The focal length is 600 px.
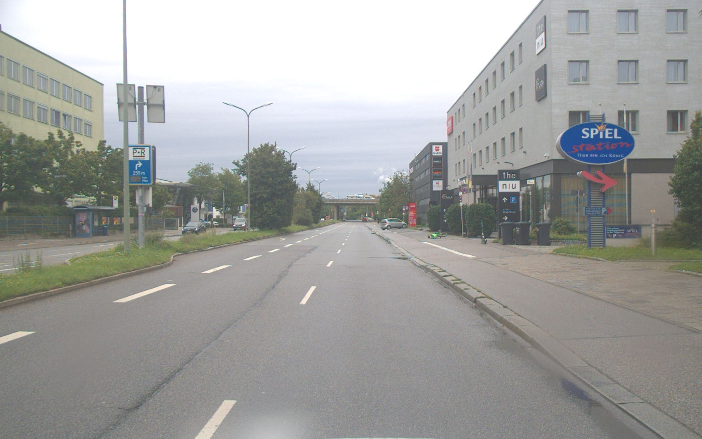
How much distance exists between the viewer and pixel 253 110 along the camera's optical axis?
48.9 m

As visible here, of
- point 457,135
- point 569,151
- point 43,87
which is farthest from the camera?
point 457,135

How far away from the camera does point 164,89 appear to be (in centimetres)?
2364

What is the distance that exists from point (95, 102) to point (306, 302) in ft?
256

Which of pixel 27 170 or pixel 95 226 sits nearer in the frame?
pixel 27 170

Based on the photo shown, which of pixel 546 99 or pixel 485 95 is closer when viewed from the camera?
pixel 546 99

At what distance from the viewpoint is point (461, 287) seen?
13.1 m

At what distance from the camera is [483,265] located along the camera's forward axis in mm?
17800

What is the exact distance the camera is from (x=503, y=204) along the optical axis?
103 feet

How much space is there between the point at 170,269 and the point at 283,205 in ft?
128

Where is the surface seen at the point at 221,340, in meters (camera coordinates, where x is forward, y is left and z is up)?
(7.59, 1.64, -1.45)

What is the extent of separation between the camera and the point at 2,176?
143ft

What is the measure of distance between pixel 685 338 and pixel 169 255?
61.5 feet

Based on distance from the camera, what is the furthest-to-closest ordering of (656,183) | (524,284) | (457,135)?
(457,135), (656,183), (524,284)

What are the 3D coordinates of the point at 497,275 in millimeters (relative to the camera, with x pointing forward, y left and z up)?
(14783, -3620, -1326)

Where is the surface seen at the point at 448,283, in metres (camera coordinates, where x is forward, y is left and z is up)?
(14.87, -2.41, -1.51)

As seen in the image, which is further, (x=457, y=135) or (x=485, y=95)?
(x=457, y=135)

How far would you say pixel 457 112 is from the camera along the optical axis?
75.9m

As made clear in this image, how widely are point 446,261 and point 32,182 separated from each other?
36601 mm

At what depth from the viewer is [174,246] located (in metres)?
25.6

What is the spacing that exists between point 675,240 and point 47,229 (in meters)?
45.2

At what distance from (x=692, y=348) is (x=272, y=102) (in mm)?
44920

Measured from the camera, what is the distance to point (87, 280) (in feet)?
43.5
